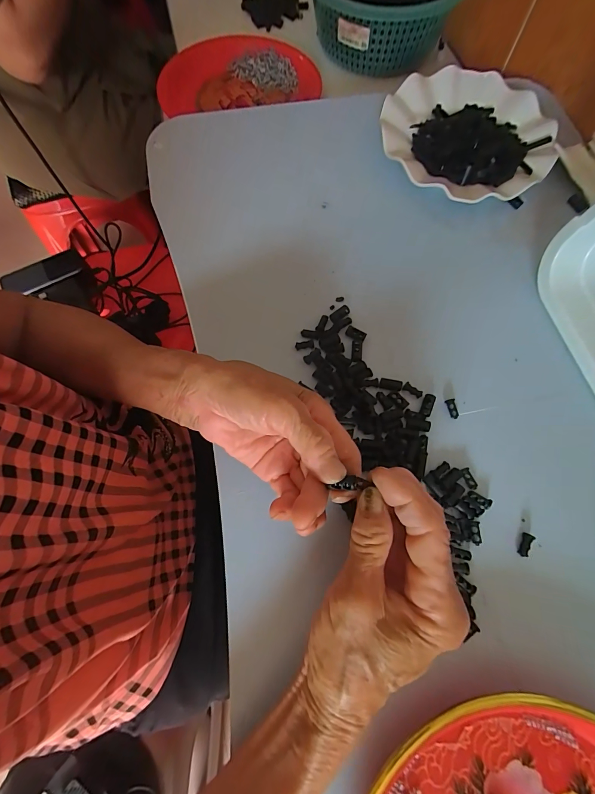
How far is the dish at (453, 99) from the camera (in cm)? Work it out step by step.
Endpoints: (380, 129), (558, 129)
Real span ≈ 18.6 cm
Span in pixels = 558 - 380 = 178 px
Focal length ≈ 340 px
Depth = focal length * real span / span in pixels = 340 * 18.6 / 178 = 35.5 cm
